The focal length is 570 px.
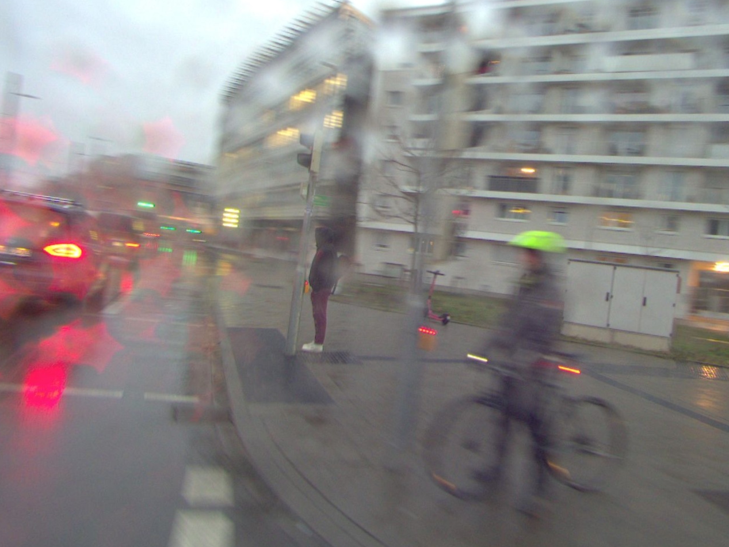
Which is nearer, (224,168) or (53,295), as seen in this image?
(53,295)

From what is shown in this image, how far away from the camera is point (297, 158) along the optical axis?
8.03m

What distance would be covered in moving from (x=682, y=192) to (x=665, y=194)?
1.05 metres

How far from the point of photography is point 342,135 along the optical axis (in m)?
50.5

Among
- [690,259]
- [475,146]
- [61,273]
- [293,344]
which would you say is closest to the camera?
[475,146]

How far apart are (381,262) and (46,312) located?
3883cm

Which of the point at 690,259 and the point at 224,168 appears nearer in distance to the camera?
the point at 690,259

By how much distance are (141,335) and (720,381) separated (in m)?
9.68

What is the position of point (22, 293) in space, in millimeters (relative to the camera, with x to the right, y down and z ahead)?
(-4815, 272, 8713)

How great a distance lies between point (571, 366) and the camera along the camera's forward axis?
404cm

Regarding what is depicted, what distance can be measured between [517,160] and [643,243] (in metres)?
10.5

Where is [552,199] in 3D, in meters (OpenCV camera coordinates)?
(13.26, -5.00, 38.65)

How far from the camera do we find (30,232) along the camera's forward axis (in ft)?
29.0

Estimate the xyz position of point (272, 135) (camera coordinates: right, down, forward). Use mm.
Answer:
(-10629, -15740, 68536)

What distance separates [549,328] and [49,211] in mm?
7907

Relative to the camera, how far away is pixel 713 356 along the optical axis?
1296 cm

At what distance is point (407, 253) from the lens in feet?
151

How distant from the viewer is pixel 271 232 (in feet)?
228

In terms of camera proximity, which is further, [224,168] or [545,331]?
[224,168]

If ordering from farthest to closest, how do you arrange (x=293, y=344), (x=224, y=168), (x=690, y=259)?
(x=224, y=168) → (x=690, y=259) → (x=293, y=344)

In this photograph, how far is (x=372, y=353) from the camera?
9.02 meters

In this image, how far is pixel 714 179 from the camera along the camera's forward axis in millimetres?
34705

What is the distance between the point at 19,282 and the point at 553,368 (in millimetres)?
7809
